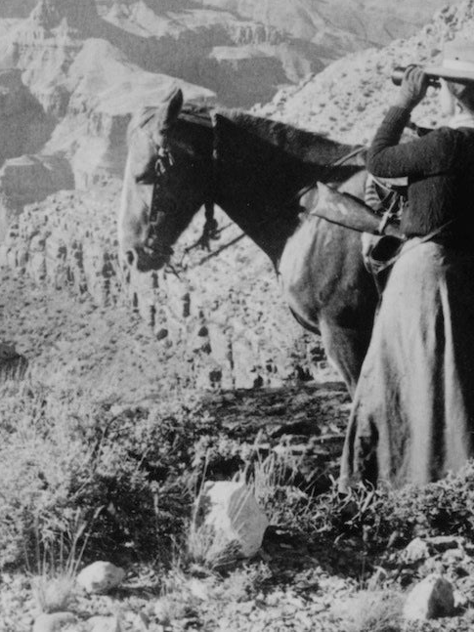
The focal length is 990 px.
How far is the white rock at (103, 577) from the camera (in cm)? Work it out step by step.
Opposite edges: (76, 577), (124, 577)
Real size ≈ 21.8 cm
Apparent size = 124 - 76 = 48 px
Depth = focal length · real size / apparent size = 990 · 21.8 / 48 = 449.6 cm
